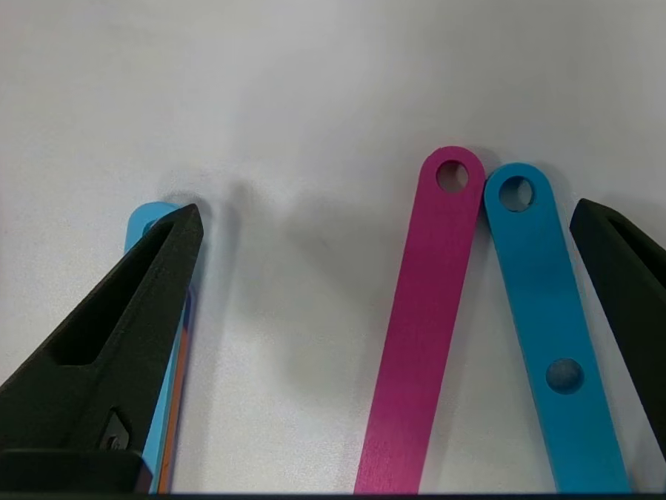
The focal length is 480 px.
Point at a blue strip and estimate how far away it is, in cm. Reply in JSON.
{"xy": [578, 430], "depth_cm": 12.9}
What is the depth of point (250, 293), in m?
0.149
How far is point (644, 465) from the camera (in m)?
0.132
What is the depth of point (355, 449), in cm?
14.4
